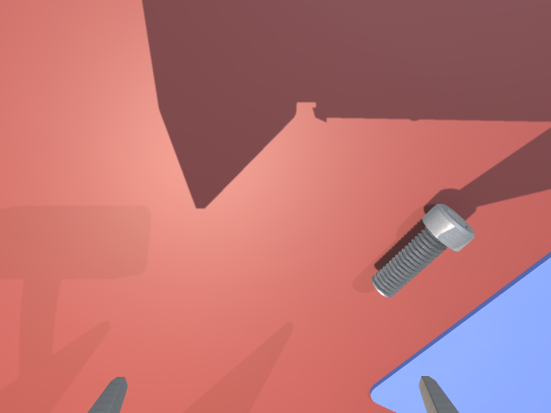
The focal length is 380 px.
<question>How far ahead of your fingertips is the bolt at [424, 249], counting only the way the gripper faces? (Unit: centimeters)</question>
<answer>Close to 5 centimeters.</answer>
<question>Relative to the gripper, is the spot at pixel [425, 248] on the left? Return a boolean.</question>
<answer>false</answer>
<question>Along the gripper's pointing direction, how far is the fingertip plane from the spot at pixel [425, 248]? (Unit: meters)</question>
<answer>Still 0.05 meters.</answer>
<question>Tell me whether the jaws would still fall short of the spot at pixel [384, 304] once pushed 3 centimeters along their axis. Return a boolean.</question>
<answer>true</answer>
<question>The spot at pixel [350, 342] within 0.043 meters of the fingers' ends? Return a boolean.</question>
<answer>false</answer>
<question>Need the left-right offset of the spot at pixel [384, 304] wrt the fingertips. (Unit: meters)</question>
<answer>Should be 0.05 meters to the right.</answer>
